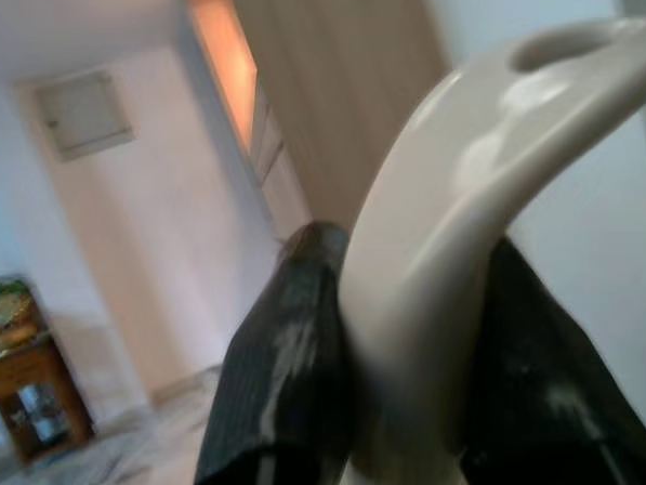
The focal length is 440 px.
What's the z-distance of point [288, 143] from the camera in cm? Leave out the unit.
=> 90.6
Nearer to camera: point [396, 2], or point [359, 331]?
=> point [359, 331]
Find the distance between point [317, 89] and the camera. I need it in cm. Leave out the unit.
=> 90.0
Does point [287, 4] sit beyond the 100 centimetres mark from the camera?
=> no
